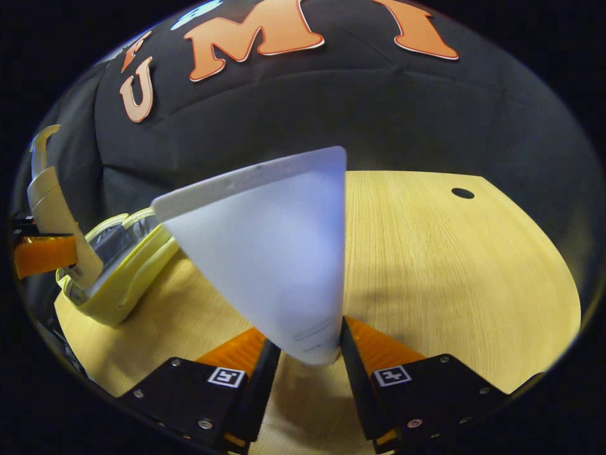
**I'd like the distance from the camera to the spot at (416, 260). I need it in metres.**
Estimated at 0.22 m.

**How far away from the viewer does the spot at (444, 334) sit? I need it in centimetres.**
Roughly 13 cm from the viewpoint.

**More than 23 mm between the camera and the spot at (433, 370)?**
yes

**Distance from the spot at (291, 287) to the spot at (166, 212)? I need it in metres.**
My estimate is 0.05 m.

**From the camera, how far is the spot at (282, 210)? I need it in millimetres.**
The depth is 62 mm.

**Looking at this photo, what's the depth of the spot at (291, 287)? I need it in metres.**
I'd say 0.08 m.

